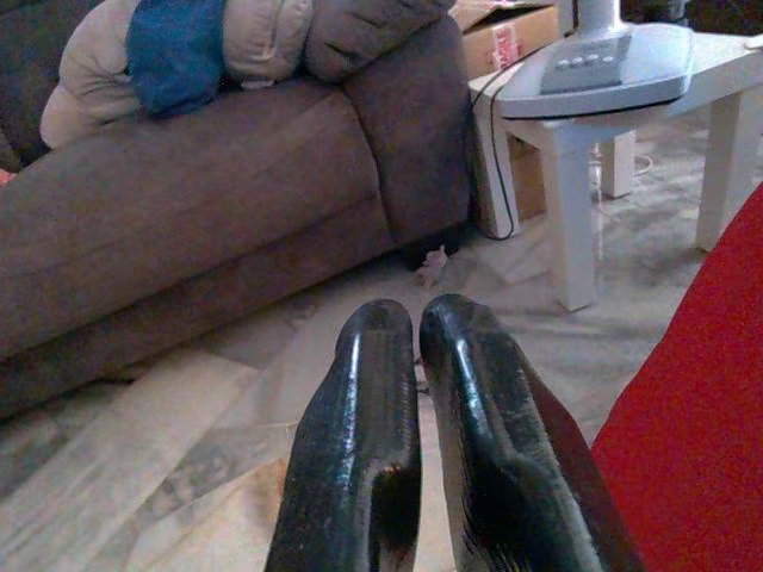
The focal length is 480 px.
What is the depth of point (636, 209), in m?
1.021
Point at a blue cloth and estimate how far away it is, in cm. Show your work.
Location: (175, 64)
Edges: (128, 58), (222, 58)
Span in pixels = 222 - 128 = 94 px
Actual span ≈ 15.7 cm
Depth = focal length * actual span / span in pixels = 480 * 15.7 / 94 = 80.2 cm
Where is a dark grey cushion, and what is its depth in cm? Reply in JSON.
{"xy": [351, 30], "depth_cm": 75.9}
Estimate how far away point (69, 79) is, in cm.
101.3
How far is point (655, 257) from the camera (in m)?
0.890
